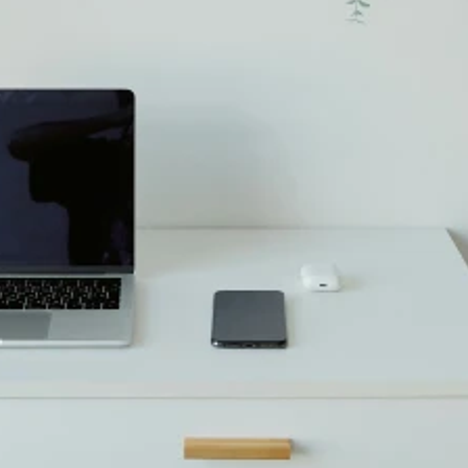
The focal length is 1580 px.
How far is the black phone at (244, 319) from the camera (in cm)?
173.2
